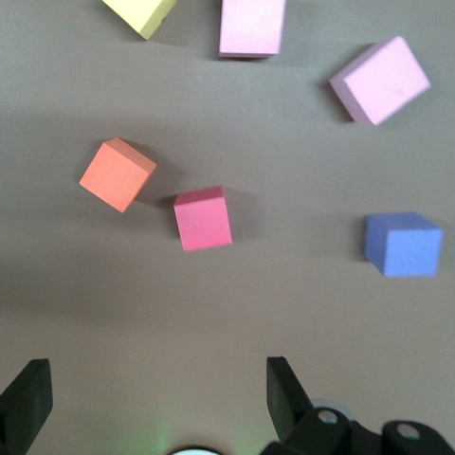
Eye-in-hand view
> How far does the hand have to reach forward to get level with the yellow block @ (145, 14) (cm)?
23
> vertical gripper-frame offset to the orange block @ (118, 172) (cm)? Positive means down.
-9
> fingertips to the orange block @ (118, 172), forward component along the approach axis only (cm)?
27
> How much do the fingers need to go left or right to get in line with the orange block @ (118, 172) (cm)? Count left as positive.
6
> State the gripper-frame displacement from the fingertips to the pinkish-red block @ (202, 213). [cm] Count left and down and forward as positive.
[-3, -5, 27]
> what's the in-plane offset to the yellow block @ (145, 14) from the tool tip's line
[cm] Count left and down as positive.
[3, -25]
